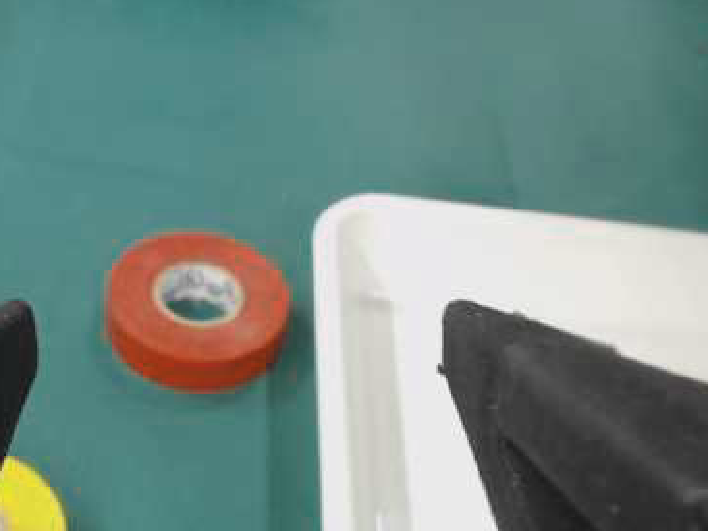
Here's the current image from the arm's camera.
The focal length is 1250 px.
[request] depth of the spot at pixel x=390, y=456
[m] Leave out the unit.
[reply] 0.470
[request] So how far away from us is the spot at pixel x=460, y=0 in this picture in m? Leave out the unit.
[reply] 0.734
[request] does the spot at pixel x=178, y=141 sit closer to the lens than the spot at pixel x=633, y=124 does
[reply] Yes
